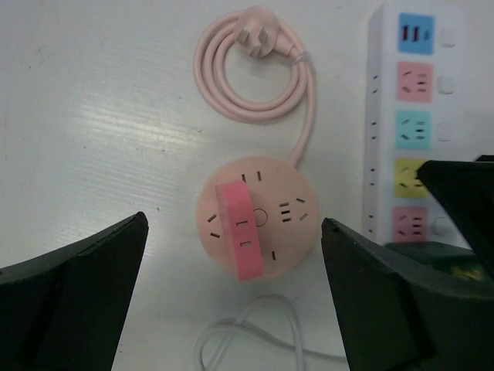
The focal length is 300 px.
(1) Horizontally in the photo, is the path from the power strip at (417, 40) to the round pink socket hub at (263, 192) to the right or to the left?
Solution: left
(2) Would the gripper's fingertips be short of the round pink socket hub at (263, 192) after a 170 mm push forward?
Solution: no
